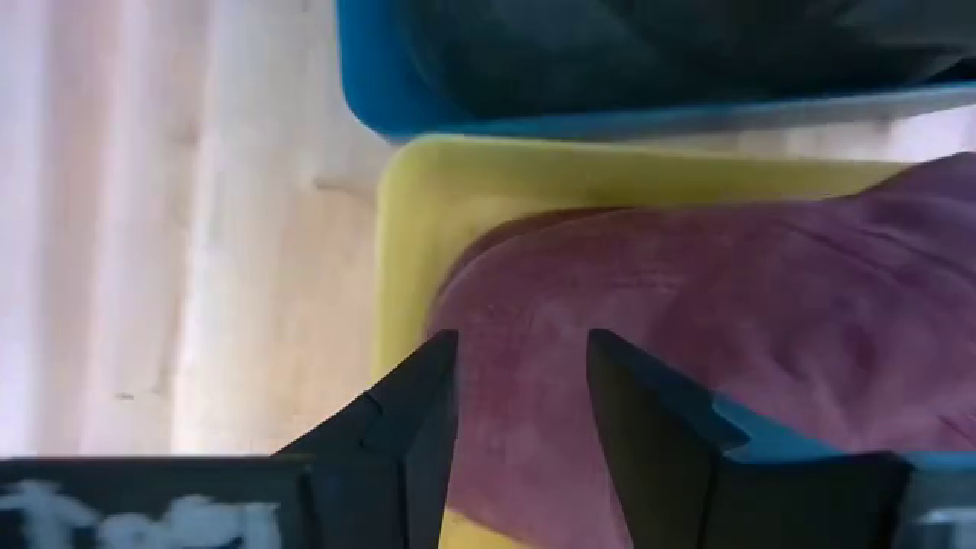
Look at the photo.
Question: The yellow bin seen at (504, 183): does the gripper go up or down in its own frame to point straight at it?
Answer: up

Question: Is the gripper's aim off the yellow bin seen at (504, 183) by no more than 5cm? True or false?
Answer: true

